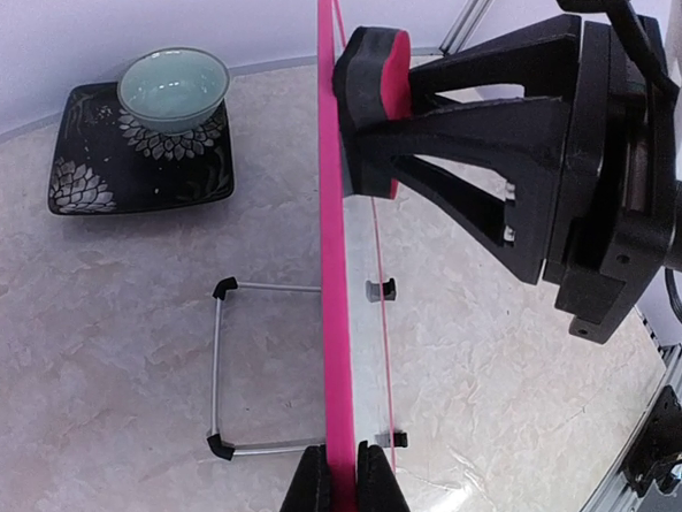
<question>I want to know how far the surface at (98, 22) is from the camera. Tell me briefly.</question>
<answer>In this image, the depth of the surface at (98, 22) is roughly 34.8 cm.</answer>
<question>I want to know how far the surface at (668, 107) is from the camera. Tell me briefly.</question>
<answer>In this image, the depth of the surface at (668, 107) is roughly 7.2 cm.</answer>
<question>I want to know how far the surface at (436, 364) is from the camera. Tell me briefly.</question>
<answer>In this image, the depth of the surface at (436, 364) is roughly 39.5 cm.</answer>
